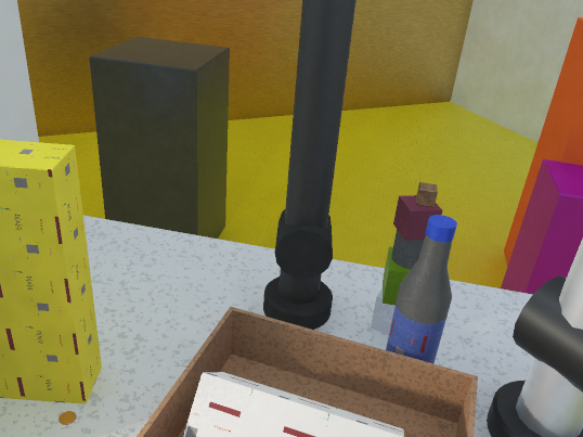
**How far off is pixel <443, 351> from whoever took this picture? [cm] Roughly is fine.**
77 centimeters

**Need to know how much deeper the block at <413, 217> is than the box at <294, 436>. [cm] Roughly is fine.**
17 centimeters

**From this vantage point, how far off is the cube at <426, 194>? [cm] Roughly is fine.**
70 centimeters

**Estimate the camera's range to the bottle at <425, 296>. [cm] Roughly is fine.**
63 centimeters

